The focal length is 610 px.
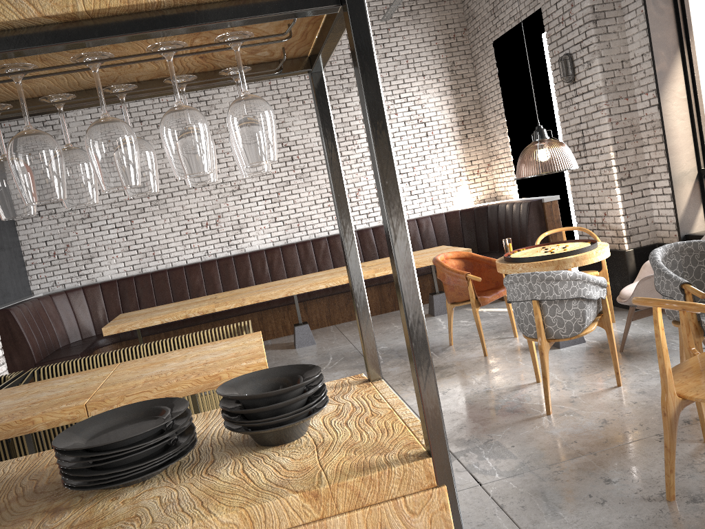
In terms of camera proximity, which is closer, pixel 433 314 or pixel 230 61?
pixel 230 61

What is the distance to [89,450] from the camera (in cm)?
136

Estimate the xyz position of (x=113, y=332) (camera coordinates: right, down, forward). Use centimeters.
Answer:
(-250, 84, 639)

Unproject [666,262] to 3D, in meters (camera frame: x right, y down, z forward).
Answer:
(2.00, 0.06, 3.89)

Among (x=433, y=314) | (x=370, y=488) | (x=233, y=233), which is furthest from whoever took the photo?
(x=233, y=233)

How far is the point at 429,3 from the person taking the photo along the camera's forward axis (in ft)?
29.8

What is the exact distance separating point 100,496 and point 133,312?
247 inches

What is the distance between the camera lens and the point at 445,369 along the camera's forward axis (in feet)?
17.1

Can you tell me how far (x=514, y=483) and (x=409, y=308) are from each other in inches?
91.3

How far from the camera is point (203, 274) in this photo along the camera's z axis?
8206 millimetres

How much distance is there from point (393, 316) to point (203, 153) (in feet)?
22.2

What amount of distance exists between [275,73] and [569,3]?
5.32 meters

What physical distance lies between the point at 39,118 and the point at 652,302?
26.5ft

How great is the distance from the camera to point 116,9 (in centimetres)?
107

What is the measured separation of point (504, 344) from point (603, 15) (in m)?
3.22

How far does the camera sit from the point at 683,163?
18.0 ft

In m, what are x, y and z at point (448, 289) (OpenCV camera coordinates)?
(0.87, 0.34, 5.55)

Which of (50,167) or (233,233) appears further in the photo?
(233,233)

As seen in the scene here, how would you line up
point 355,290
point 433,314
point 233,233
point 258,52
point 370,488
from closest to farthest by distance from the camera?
point 370,488 → point 258,52 → point 355,290 → point 433,314 → point 233,233

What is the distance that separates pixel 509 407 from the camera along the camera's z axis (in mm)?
4110

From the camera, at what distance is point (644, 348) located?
4.76 metres

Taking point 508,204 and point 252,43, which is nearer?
point 252,43

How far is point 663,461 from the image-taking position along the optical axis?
3034 millimetres
